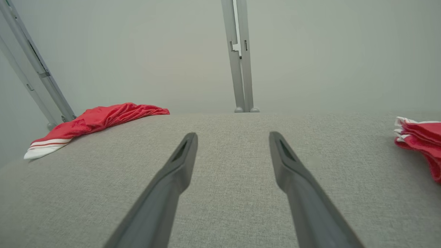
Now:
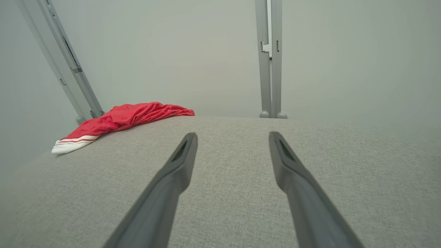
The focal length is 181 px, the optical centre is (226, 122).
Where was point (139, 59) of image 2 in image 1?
[111, 61]
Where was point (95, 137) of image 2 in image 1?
[68, 140]
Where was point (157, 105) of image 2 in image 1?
[130, 106]
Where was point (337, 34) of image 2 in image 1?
[297, 33]
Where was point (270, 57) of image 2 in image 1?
[240, 55]
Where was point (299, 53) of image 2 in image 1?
[265, 52]
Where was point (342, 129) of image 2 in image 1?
[299, 118]
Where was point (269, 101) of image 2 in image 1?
[242, 97]
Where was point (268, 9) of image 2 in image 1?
[235, 10]
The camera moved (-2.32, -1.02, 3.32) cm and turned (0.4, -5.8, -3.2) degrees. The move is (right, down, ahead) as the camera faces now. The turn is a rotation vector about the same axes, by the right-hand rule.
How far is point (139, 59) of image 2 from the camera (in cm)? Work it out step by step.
In image 1: (111, 61)
Lens distortion: small
With the camera's turn undone = (111, 61) rotated by (-0.4, 5.8, 3.2) degrees = (139, 60)
Disparity in y = 60 − 59 = 1 px, too small to triangulate
Depth ≈ 82.7 cm
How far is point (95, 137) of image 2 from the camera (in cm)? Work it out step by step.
In image 1: (68, 140)
Lens distortion: small
With the camera's turn undone = (68, 140) rotated by (-0.4, 5.8, 3.2) degrees = (97, 132)
Disparity in y = 132 − 137 = -5 px, too small to triangulate
Depth ≈ 43.9 cm
